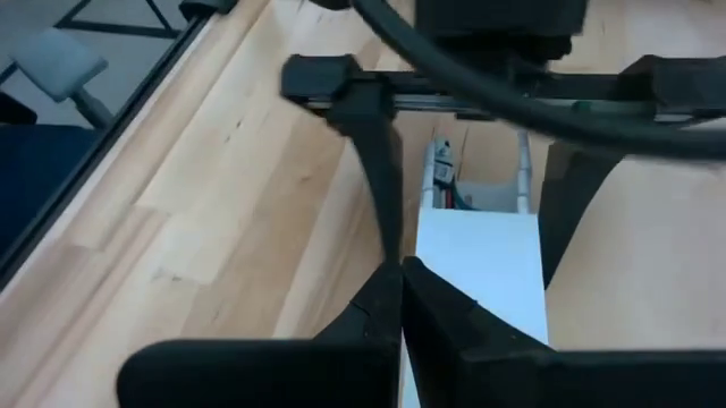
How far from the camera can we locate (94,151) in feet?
0.931

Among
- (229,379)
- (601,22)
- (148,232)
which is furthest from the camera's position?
(601,22)

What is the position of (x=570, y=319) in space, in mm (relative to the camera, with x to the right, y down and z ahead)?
(100, 55, 178)

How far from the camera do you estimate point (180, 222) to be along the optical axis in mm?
238

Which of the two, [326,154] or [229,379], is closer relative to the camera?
[229,379]

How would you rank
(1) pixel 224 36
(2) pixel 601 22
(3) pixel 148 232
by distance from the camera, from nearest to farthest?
(3) pixel 148 232 → (2) pixel 601 22 → (1) pixel 224 36

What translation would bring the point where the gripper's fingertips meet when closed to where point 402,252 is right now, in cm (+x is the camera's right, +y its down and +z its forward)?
(1.1, 0.7, 9.8)

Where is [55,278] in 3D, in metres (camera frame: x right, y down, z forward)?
(-0.194, 0.046, 0.230)

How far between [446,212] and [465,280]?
35 mm

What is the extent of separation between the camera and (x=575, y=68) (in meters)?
0.255

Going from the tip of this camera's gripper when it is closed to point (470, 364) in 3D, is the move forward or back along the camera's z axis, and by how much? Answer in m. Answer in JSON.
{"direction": "back", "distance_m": 0.053}

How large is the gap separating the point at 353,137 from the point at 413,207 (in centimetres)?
6.4

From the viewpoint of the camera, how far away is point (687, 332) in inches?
6.60

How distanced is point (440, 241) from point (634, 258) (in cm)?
10.7

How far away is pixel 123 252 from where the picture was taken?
9.14 inches

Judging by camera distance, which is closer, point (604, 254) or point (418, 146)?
point (604, 254)

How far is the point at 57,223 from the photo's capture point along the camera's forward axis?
252 millimetres

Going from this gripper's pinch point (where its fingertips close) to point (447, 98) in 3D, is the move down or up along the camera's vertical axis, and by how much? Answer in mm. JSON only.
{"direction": "up", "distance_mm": 70}

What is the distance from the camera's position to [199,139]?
0.897 ft

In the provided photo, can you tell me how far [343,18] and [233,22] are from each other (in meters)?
0.109

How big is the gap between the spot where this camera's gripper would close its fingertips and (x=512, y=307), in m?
0.066

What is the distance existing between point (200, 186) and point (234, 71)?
0.115 metres

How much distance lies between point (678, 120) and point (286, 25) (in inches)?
11.78

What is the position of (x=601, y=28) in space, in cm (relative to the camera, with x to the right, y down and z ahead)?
(17.7, -13.2, 27.1)

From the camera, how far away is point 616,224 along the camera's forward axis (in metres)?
0.198

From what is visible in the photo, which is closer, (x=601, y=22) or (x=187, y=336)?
(x=187, y=336)

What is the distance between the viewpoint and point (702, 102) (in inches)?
5.36
